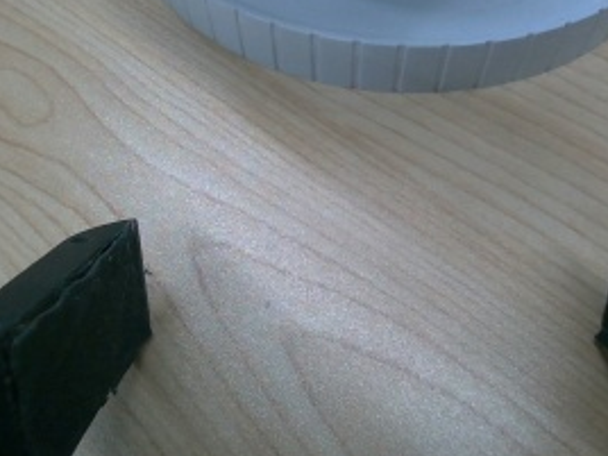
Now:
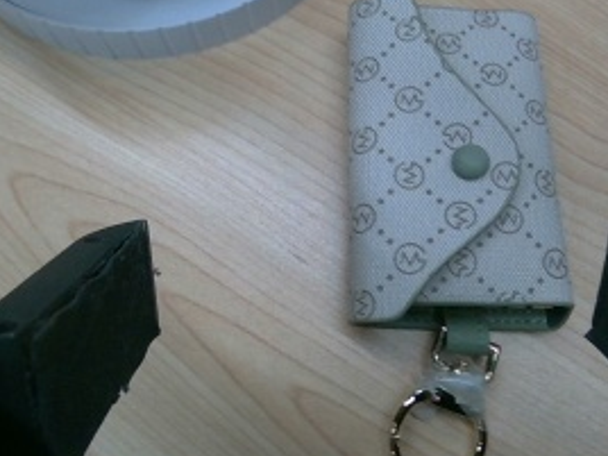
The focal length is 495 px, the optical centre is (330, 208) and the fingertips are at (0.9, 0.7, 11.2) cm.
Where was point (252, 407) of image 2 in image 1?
out of view
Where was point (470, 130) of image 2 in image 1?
out of view
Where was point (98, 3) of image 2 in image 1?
[348, 9]
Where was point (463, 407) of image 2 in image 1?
out of view
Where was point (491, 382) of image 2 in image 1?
out of view
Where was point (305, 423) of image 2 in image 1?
out of view
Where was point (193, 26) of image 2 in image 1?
[492, 47]
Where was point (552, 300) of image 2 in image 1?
out of view
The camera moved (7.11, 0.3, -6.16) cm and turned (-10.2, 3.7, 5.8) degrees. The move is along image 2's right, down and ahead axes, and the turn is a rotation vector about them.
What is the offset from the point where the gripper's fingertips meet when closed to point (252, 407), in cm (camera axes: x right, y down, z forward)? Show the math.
Match in image 1: out of view, so can't triangulate
Depth ≈ 14.3 cm
Right of the camera = (x − centre x) × depth / focal length = (252 − 330) × 14.3 / 495 = -2.3 cm
Down from the camera = (y − centre y) × depth / focal length = (407 − 208) × 14.3 / 495 = 5.7 cm
From the fingertips = (right, down, depth) − fingertips = (-2.3, 5.7, 14.3) − (0.9, 0.7, 11.2) = (-3.2, 5.0, 3.1) cm
Between the fingers? no
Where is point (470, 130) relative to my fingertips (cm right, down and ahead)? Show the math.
Match in image 1: out of view, so can't triangulate
Depth ≈ 14.2 cm
Right of the camera = (x − centre x) × depth / focal length = (470 − 330) × 14.2 / 495 = 4.0 cm
Down from the camera = (y − centre y) × depth / focal length = (130 − 208) × 14.2 / 495 = -2.2 cm
From the fingertips = (right, down, depth) − fingertips = (4.0, -2.2, 14.2) − (0.9, 0.7, 11.2) = (3.1, -2.9, 3.0) cm
Between the fingers? no
